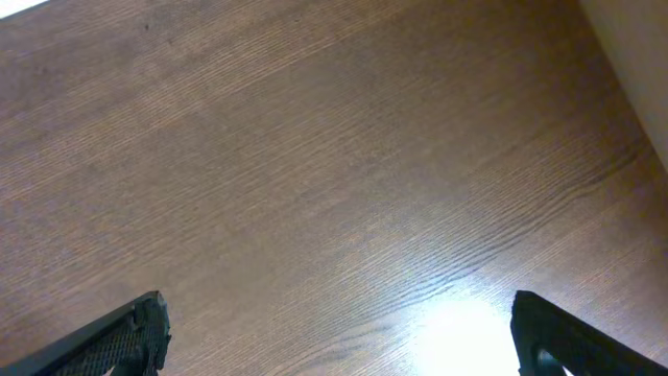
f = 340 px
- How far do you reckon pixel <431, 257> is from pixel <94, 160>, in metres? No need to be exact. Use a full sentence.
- Pixel <431, 257> and pixel <94, 160> are 0.33 meters apart.
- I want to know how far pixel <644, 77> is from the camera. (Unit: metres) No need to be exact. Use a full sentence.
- Pixel <644, 77> has a depth from the camera of 0.36 meters.
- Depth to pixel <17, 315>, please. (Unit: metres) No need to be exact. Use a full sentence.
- Pixel <17, 315> lies at roughly 0.28 meters from the camera.
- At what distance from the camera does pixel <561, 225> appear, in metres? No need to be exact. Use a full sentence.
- From the viewpoint of this photo, pixel <561, 225> is 0.36 meters away.
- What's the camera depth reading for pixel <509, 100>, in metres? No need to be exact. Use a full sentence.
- In this image, the depth of pixel <509, 100> is roughly 0.36 meters.
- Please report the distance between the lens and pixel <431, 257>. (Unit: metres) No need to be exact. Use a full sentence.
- Pixel <431, 257> is at a depth of 0.34 meters.
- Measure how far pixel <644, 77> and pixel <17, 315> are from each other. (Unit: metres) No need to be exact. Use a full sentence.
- A straight line from pixel <644, 77> to pixel <17, 315> would be 0.65 meters long.
